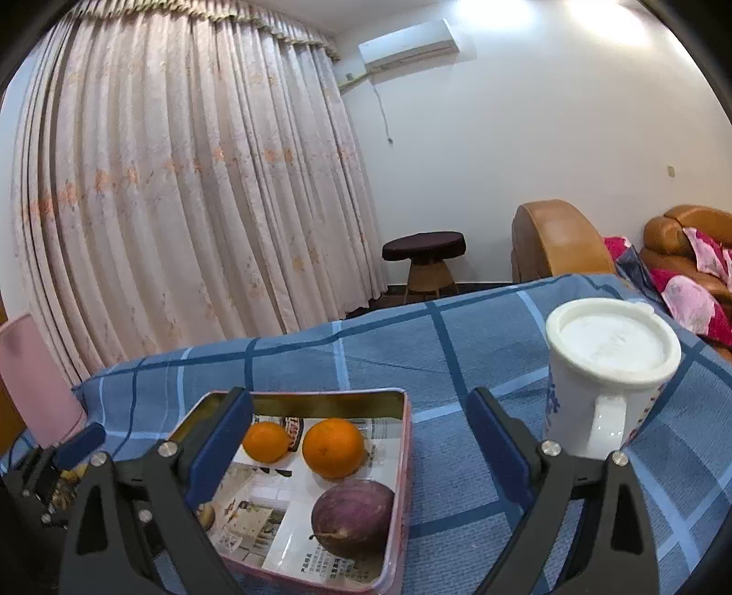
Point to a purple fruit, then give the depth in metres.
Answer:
(352, 515), 0.111 metres

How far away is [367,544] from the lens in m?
0.102

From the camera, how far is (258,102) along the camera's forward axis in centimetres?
128.2

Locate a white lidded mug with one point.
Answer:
[604, 380]

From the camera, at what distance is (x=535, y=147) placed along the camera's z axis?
158.4 cm

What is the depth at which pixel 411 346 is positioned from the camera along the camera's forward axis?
266mm

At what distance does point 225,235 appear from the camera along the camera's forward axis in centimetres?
124.0

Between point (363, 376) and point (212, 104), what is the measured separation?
4.987 ft

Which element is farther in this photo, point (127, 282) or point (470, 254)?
point (470, 254)

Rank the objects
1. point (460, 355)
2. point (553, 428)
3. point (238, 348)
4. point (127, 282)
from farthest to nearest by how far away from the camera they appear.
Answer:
point (127, 282) > point (238, 348) > point (460, 355) > point (553, 428)

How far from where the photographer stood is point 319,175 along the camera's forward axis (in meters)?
1.833

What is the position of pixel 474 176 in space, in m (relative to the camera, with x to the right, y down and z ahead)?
(0.952, -1.111, 1.948)

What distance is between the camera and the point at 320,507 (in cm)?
12.0

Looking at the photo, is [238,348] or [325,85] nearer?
[238,348]

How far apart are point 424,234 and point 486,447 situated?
87.89 inches

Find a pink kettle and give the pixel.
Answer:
(32, 380)

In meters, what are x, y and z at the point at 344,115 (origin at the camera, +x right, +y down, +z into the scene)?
(-0.106, -1.679, 1.944)

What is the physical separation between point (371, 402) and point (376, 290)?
2.277m

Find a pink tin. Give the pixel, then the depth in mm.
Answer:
(405, 440), 156 mm

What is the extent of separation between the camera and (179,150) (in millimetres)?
953

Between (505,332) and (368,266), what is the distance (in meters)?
2.151
